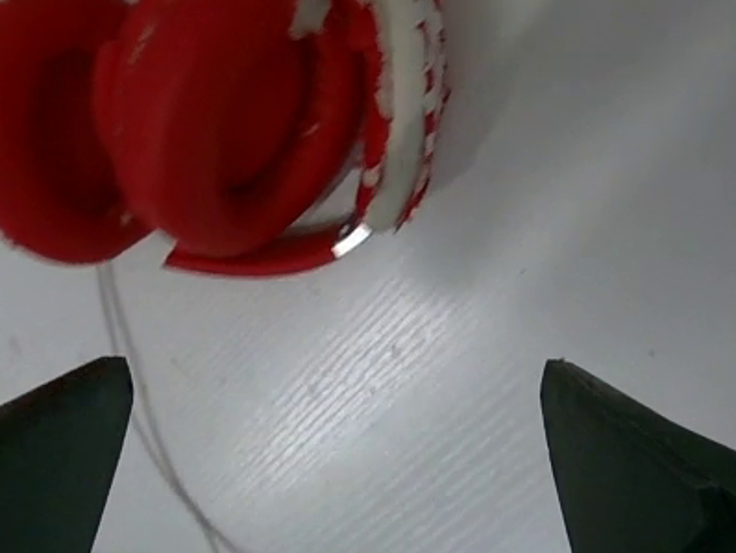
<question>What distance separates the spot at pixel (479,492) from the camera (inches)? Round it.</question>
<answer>About 10 inches.</answer>
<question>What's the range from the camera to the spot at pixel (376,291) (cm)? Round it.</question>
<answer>About 26 centimetres.</answer>
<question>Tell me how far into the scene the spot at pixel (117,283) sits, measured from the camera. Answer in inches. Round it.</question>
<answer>About 11 inches.</answer>
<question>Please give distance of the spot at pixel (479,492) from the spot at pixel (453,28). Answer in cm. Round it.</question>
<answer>About 16 centimetres.</answer>
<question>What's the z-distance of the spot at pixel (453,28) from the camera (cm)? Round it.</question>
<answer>About 23 centimetres.</answer>
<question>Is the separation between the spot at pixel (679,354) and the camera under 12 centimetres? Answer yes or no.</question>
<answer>No.</answer>
